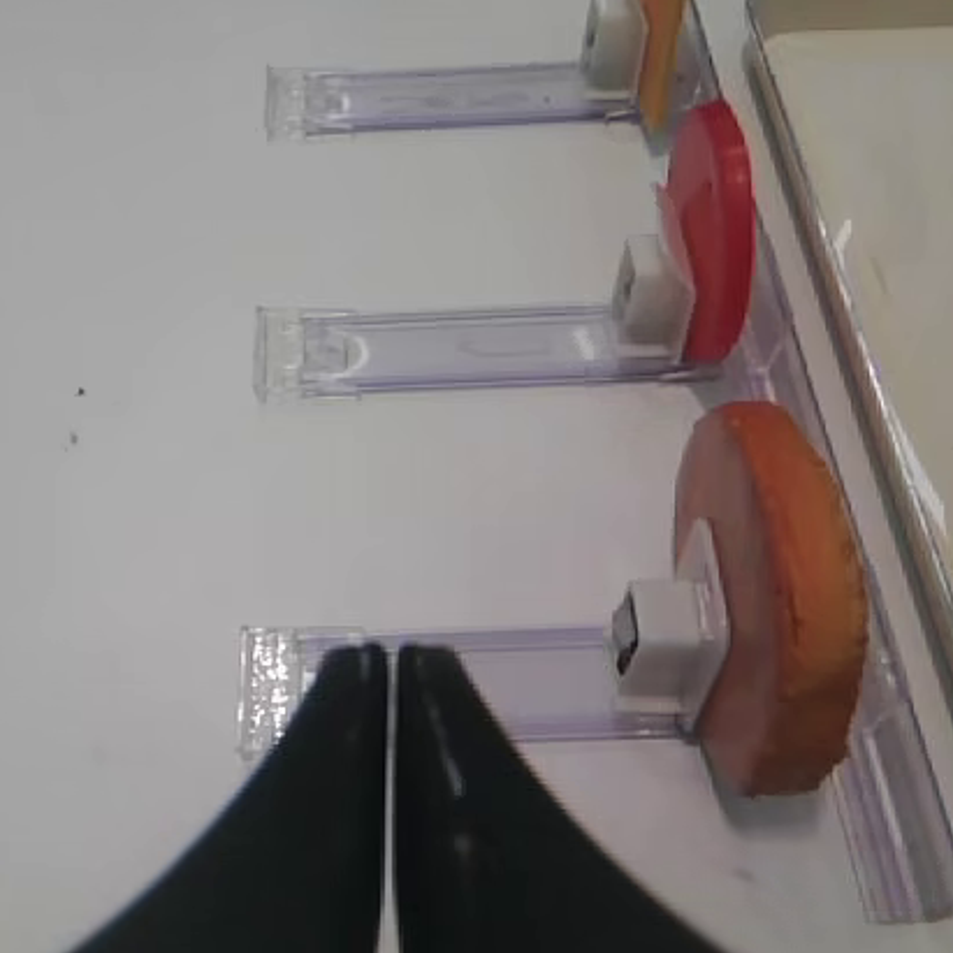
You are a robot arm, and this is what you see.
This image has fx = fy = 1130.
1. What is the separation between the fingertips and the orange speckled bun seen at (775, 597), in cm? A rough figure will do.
16 cm
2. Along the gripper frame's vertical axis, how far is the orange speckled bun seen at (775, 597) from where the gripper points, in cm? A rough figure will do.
6 cm down
